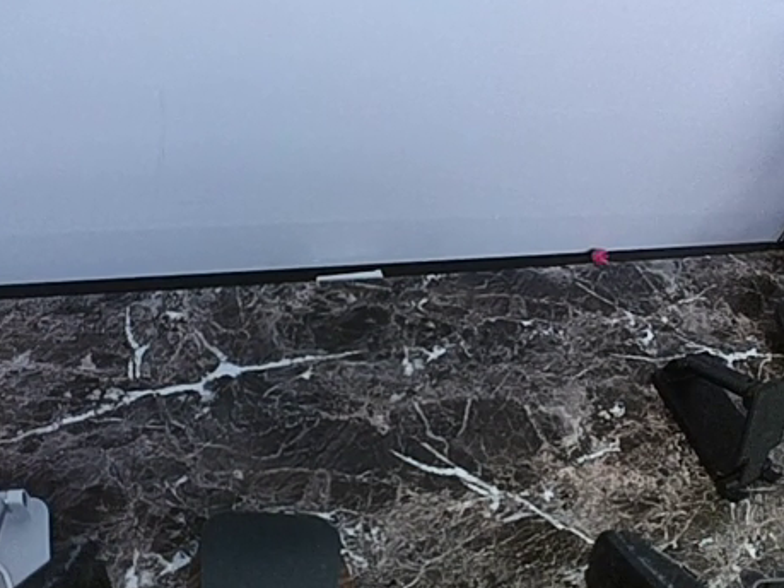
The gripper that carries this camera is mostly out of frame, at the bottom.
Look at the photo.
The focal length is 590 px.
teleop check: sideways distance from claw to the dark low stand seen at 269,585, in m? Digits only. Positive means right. -0.038
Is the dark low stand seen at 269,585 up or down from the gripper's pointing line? down
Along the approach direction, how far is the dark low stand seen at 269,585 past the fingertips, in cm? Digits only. 11.0
